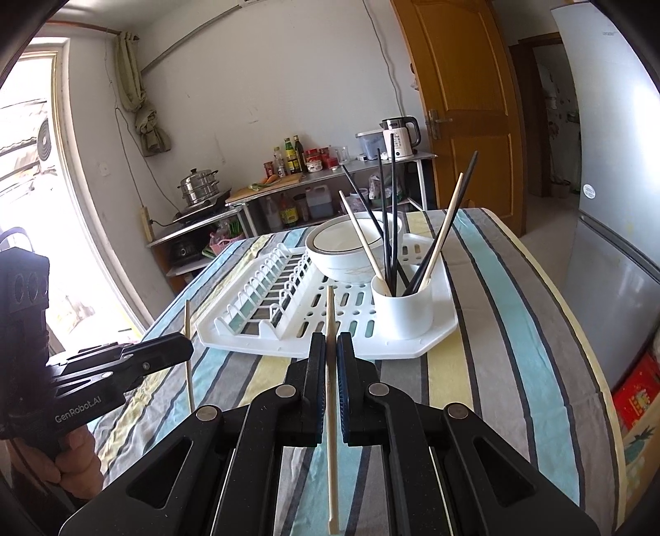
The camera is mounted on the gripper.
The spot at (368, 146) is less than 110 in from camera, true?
yes
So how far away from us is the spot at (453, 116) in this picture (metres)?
around 1.170 m
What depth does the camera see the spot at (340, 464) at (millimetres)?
around 173 mm
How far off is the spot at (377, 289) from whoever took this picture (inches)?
around 10.8 in
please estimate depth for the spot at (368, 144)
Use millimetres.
around 1422 mm
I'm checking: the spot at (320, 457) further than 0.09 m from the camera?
yes
